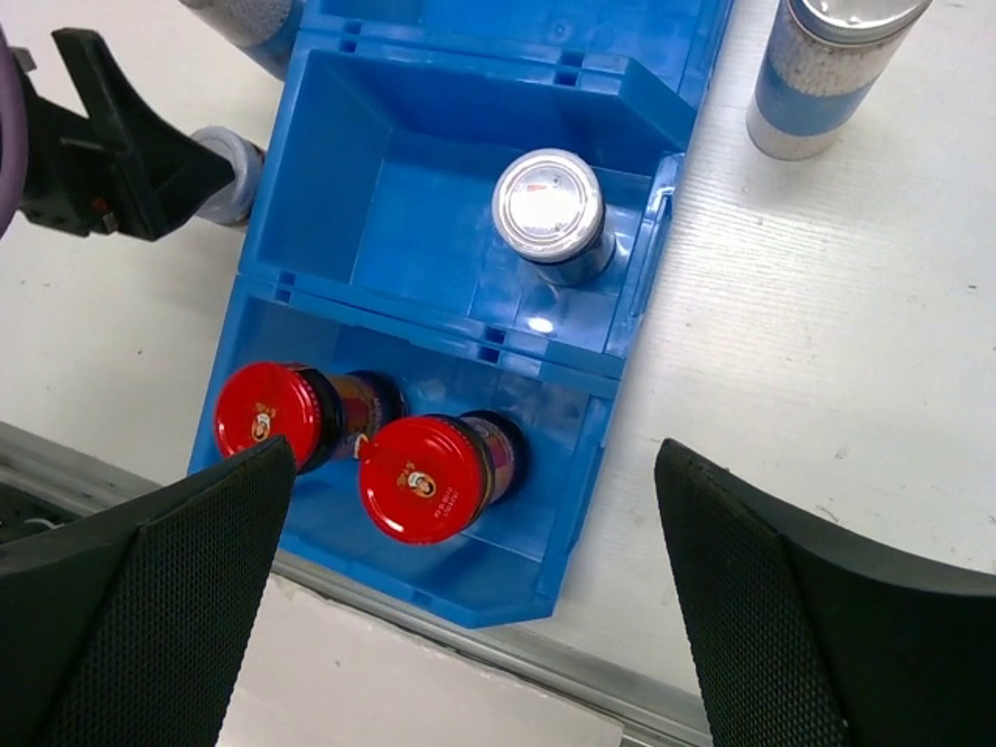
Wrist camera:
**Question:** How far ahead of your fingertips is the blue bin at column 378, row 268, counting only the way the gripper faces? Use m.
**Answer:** It's 0.281 meters.

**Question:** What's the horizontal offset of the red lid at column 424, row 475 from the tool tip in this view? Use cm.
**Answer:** Approximately 3.2 centimeters left.

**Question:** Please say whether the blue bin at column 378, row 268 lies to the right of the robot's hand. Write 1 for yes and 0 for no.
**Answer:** 0

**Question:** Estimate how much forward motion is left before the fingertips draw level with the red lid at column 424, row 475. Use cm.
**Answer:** Close to 7.7 centimeters.

